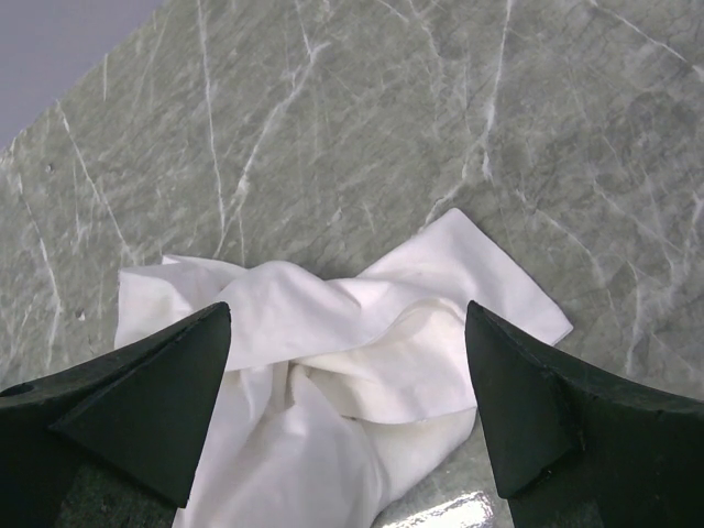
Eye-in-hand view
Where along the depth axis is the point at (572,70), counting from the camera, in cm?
approx. 30.0 centimeters
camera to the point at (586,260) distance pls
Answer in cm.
approx. 27.7 centimeters
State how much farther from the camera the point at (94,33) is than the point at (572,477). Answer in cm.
approx. 41.4 centimeters
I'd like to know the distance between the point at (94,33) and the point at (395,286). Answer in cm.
approx. 47.3 centimeters
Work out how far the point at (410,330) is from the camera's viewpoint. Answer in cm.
approx. 29.1 centimeters
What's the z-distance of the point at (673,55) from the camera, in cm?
approx. 27.7 centimeters
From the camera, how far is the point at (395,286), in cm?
approx. 29.0 centimeters
